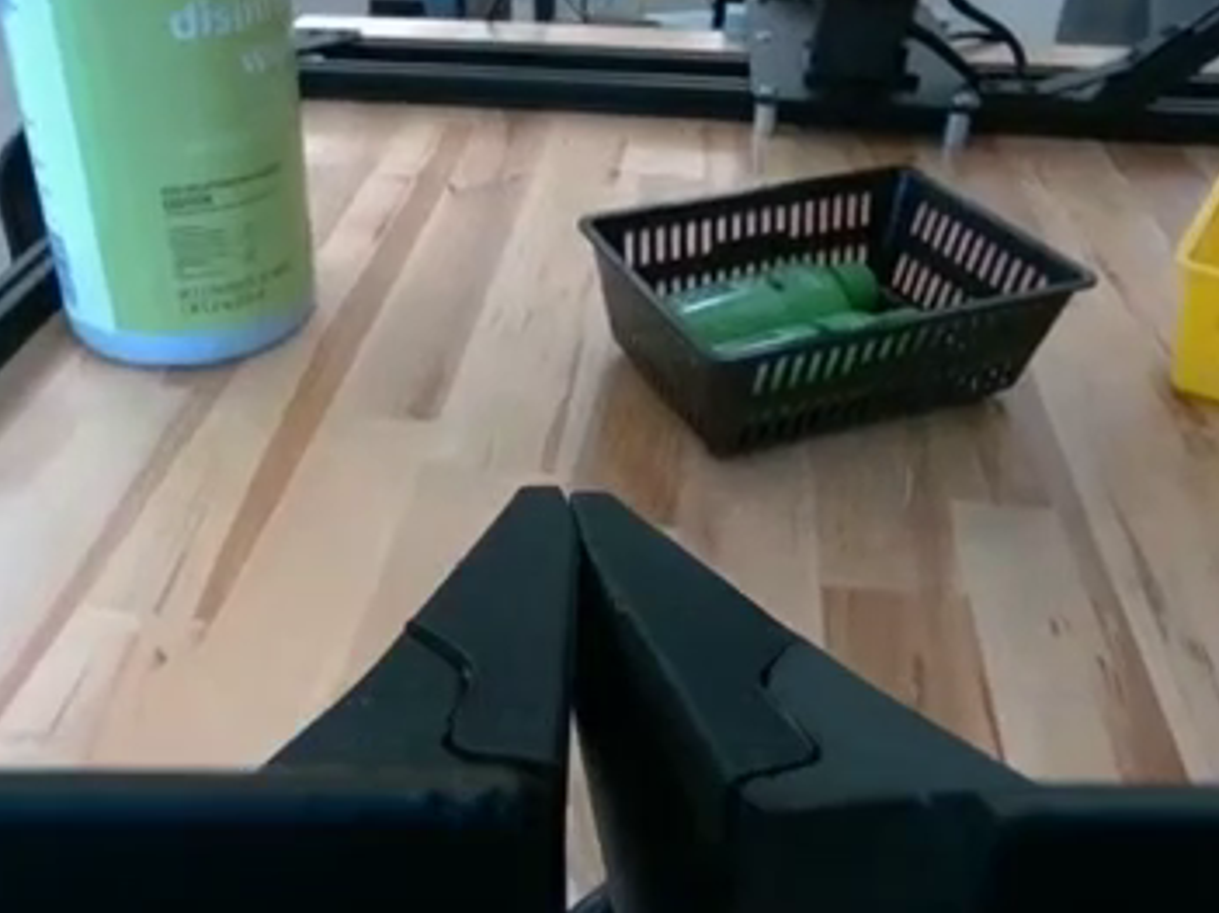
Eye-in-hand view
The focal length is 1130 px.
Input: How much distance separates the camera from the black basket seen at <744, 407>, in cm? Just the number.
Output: 38.1
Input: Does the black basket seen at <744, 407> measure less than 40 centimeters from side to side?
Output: yep
